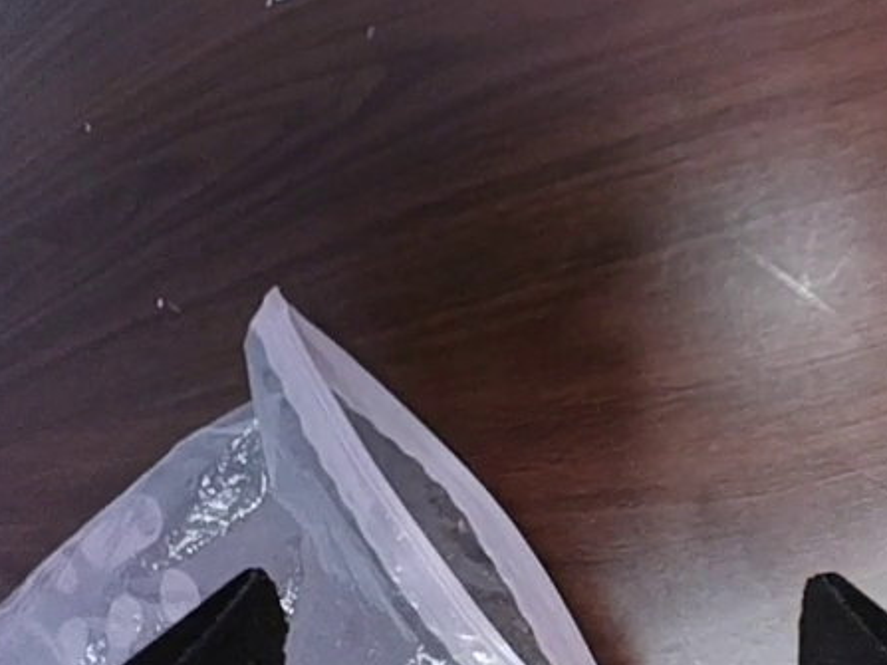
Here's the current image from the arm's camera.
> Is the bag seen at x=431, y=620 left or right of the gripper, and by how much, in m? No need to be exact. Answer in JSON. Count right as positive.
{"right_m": -0.03}
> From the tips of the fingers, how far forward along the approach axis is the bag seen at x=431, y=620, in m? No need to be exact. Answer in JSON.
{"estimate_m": 0.05}
